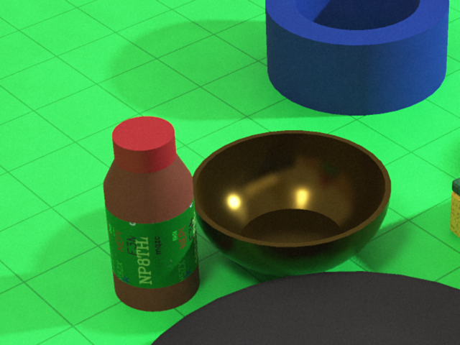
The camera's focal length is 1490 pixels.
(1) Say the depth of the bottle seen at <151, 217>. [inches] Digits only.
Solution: 27.9
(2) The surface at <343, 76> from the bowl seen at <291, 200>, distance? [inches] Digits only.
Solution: 4.0
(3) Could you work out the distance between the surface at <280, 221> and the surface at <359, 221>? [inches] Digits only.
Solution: 1.7
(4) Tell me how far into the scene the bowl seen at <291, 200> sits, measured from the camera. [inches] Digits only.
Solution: 31.6
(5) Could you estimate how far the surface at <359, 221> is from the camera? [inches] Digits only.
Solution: 30.6
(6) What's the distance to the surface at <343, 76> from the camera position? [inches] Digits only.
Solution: 34.2
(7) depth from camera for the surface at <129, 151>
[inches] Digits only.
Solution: 27.5
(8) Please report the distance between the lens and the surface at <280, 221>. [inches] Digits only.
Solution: 31.2
